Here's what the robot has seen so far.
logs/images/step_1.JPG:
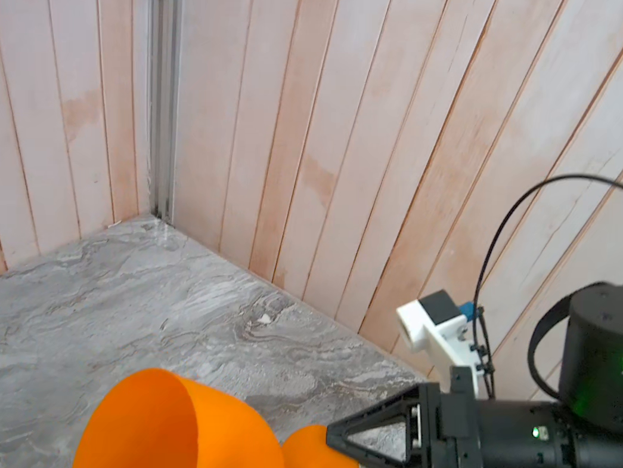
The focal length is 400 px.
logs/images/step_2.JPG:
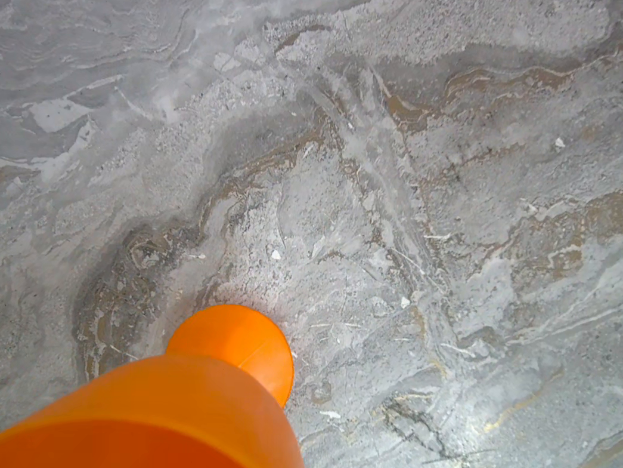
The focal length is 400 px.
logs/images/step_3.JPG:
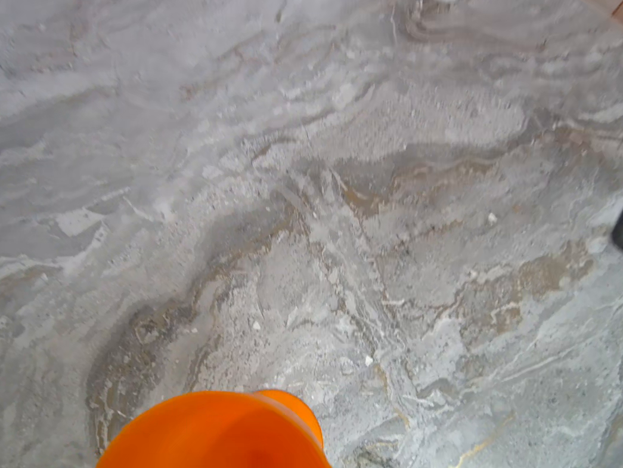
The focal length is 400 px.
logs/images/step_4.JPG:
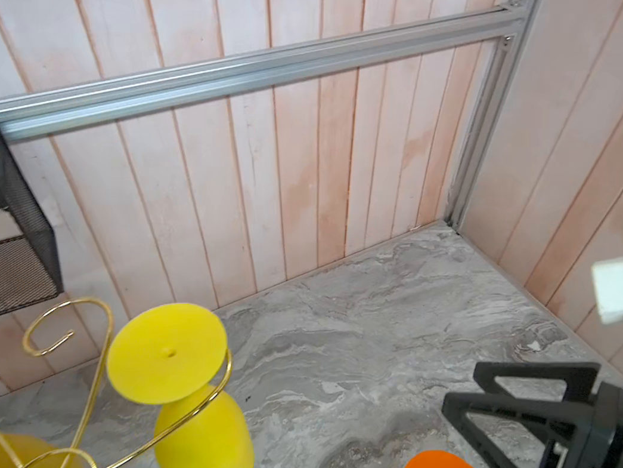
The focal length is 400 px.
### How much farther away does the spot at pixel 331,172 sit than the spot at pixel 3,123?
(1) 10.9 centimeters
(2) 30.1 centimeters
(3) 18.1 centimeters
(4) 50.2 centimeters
(2) 30.1 centimeters

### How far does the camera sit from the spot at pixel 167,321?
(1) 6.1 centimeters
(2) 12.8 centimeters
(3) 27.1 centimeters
(3) 27.1 centimeters

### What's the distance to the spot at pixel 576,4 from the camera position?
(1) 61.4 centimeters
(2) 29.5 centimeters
(1) 61.4 centimeters

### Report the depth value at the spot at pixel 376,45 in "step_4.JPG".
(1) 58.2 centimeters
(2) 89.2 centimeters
(1) 58.2 centimeters

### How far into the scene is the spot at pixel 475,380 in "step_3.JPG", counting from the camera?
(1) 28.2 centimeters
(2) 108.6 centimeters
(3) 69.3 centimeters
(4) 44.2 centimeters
(1) 28.2 centimeters

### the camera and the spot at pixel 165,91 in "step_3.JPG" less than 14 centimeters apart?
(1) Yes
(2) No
(2) No

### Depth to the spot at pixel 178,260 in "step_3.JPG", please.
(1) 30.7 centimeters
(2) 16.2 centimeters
(1) 30.7 centimeters

